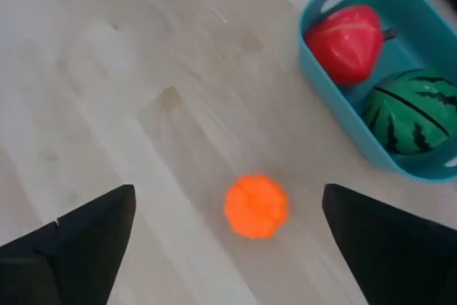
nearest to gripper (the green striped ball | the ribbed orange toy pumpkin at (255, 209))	The ribbed orange toy pumpkin.
